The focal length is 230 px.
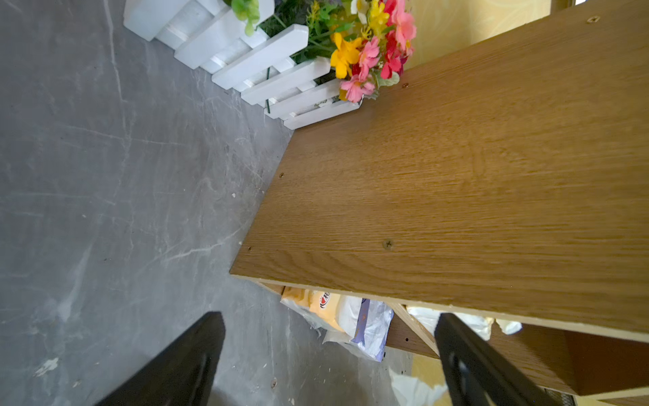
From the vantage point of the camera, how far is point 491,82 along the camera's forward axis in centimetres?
20.3

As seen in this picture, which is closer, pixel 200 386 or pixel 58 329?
pixel 200 386

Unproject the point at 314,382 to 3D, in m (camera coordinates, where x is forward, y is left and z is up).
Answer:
(0.337, 0.018, -0.259)

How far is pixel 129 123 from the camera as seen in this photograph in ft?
0.582

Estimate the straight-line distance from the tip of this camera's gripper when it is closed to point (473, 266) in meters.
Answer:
0.094

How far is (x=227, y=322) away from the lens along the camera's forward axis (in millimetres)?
231

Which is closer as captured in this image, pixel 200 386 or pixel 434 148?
pixel 200 386

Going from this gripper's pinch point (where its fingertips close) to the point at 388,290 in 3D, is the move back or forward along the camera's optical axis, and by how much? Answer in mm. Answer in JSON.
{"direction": "forward", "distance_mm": 53}

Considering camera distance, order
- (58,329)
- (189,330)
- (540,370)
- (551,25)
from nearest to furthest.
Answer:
(189,330) → (58,329) → (551,25) → (540,370)

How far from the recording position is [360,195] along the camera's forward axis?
20.7cm

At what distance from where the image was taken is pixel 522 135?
6.35 inches

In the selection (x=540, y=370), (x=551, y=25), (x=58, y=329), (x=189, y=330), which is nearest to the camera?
(x=189, y=330)

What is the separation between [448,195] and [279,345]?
262 millimetres

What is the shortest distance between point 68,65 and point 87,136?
0.146ft

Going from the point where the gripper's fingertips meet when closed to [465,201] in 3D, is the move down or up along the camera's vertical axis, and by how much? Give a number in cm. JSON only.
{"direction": "up", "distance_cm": 4.7}

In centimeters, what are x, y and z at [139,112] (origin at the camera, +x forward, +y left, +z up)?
(18.3, 15.1, 6.4)

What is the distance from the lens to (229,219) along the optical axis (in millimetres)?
243

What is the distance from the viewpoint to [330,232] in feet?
0.656

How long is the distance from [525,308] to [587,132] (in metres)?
0.115

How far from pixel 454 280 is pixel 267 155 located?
244mm

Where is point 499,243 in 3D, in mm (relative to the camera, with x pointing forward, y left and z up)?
(131, -101, -25)

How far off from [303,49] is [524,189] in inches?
7.92

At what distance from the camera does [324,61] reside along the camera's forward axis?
8.28 inches

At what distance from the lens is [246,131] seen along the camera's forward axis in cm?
27.2

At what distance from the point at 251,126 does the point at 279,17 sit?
122 millimetres

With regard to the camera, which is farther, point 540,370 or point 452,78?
point 540,370

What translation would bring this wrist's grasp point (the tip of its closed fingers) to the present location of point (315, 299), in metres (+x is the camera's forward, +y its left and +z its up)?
(0.154, 0.012, -0.055)
